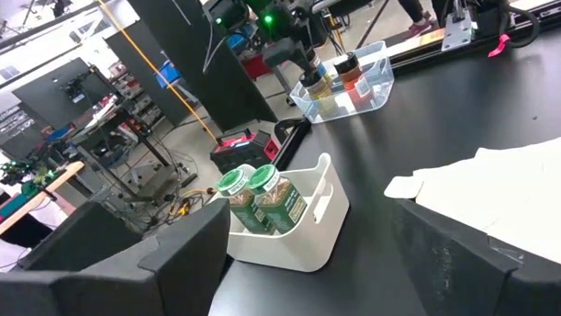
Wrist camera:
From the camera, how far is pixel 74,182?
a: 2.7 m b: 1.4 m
a: 2.7 m

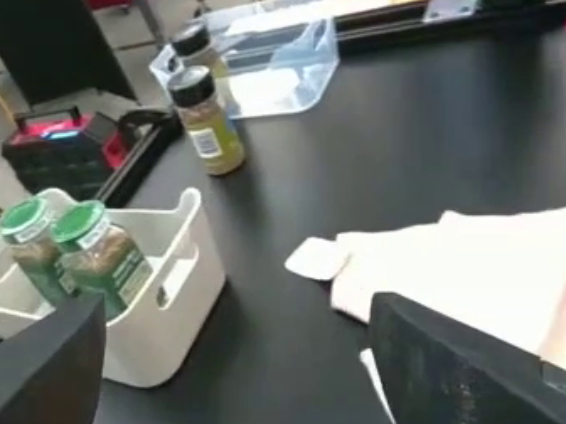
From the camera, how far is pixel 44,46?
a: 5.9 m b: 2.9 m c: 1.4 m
b: 2.9 m

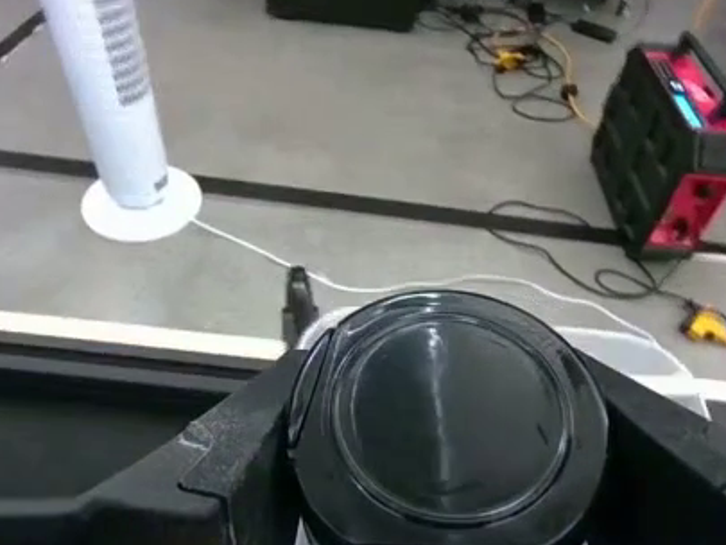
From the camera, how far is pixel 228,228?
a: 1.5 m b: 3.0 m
a: 1.5 m

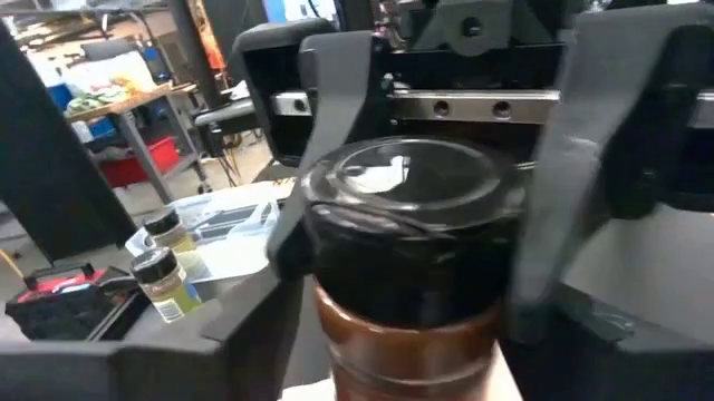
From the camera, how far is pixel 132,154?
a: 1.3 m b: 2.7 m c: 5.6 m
b: 2.7 m

